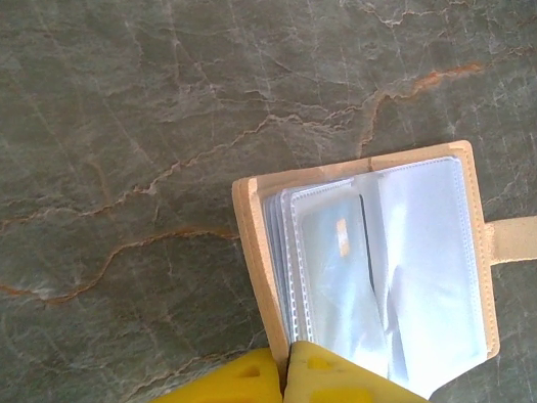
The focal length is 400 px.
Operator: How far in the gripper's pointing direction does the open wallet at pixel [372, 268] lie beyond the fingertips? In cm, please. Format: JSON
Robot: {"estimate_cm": 5.8}
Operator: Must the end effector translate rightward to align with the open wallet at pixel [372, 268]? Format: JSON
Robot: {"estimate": true}
